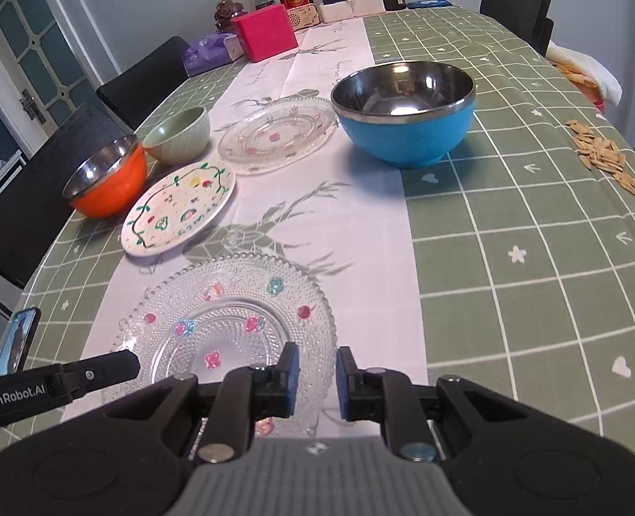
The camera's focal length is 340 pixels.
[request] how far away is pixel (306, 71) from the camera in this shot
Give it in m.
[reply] 0.560
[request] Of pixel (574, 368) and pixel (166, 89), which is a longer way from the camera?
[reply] pixel (166, 89)
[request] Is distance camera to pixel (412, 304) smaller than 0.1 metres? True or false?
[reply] false
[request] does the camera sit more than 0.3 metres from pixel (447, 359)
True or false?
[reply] false
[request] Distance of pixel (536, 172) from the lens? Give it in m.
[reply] 0.257
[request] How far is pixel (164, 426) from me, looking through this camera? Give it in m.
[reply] 0.061
